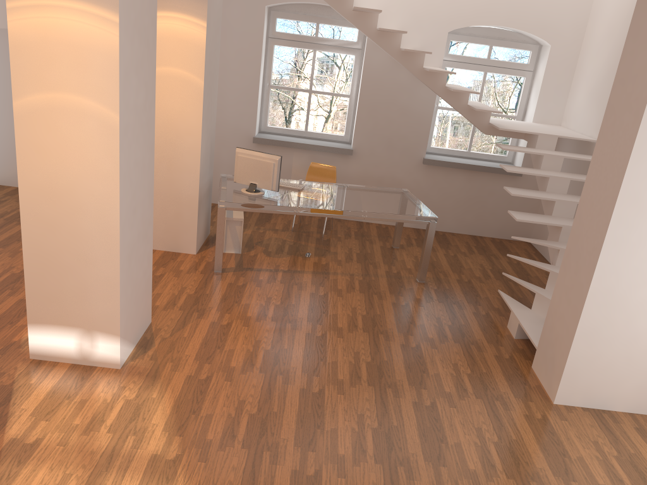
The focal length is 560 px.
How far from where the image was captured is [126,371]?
3.90 metres

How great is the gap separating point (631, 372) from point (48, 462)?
12.7 feet

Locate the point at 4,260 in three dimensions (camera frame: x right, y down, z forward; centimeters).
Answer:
(-303, 17, 531)

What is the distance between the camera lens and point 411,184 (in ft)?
25.1

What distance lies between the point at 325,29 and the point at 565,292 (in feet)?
20.8

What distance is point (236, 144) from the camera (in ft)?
24.7

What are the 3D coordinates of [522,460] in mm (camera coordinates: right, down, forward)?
(1250, 1373, 3525)

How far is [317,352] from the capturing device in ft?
14.6

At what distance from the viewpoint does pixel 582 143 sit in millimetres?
6654

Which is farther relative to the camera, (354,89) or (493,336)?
(354,89)

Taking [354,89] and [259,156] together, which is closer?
[259,156]

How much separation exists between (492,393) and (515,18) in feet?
16.0

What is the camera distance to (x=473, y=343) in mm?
4888

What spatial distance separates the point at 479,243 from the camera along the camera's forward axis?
757 centimetres

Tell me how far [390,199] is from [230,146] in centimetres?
252

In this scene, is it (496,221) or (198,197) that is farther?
(496,221)

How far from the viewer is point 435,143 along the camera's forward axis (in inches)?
376

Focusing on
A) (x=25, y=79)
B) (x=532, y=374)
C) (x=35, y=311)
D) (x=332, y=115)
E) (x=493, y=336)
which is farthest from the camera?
(x=332, y=115)

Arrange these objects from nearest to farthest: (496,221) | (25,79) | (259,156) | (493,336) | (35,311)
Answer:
1. (25,79)
2. (35,311)
3. (493,336)
4. (259,156)
5. (496,221)

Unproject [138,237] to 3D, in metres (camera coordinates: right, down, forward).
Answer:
(-1.31, -0.03, 3.97)

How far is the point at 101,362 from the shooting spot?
12.8 feet

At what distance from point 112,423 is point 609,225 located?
3395 millimetres

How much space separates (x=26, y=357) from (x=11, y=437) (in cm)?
86
